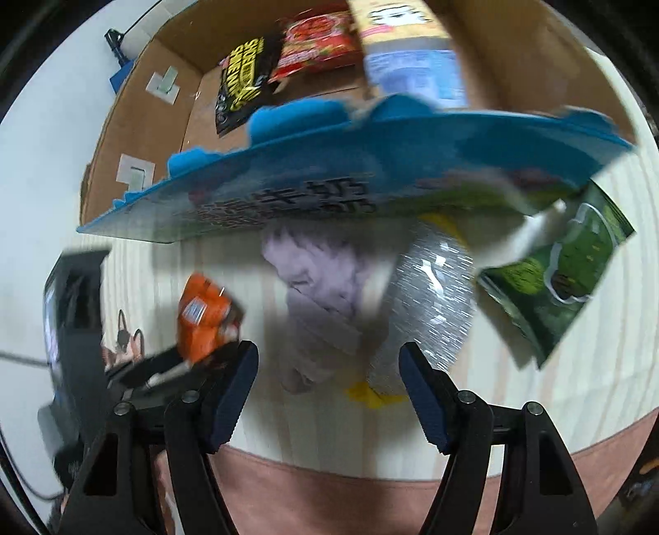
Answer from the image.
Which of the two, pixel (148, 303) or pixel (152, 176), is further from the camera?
Pixel (148, 303)
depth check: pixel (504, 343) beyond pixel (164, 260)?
No
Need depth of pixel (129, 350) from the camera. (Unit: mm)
266 mm
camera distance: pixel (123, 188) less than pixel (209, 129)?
Yes
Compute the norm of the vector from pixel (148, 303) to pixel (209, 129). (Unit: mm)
212 mm
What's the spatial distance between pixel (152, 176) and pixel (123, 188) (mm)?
39 mm
